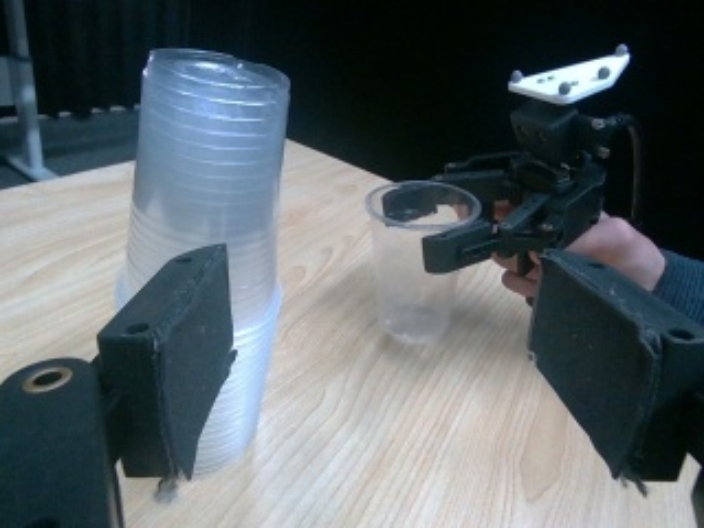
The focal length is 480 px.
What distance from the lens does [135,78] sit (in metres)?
2.245

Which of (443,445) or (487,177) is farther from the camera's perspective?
(487,177)

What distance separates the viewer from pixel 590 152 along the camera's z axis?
0.289m

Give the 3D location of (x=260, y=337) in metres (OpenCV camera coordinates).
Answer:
(-0.039, 0.032, 0.204)

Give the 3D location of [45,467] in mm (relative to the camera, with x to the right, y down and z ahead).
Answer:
(-33, 22, 49)

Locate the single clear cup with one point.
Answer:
(416, 262)

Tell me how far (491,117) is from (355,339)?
692mm

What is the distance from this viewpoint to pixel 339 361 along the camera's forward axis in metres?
0.321

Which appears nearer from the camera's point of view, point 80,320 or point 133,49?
point 80,320

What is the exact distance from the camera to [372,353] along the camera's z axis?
337 mm

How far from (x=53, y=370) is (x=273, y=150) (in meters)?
0.121

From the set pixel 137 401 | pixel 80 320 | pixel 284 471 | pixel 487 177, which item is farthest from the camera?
pixel 487 177

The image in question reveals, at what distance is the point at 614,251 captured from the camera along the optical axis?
0.308 meters

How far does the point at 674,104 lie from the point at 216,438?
0.771 meters

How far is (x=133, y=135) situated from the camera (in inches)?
81.35

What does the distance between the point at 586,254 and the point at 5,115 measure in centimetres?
215.5

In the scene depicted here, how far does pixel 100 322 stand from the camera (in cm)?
29.8

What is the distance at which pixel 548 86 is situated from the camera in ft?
0.919
